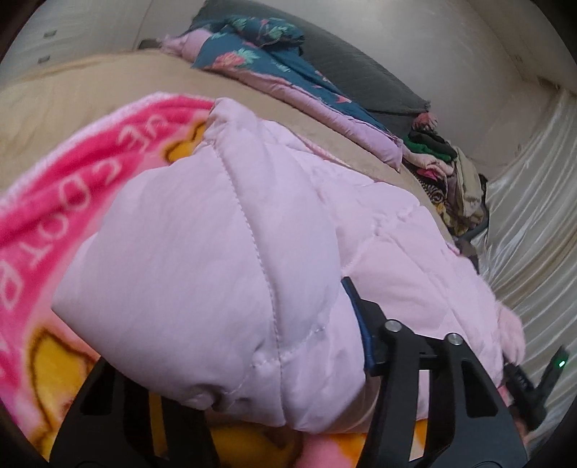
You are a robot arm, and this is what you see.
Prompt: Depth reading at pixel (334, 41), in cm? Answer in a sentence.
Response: That's 128.8 centimetres.

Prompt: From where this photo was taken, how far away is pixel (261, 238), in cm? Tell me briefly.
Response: Maybe 6.7 centimetres.

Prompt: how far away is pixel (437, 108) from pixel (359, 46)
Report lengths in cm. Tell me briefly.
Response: Looks like 96.2 centimetres.

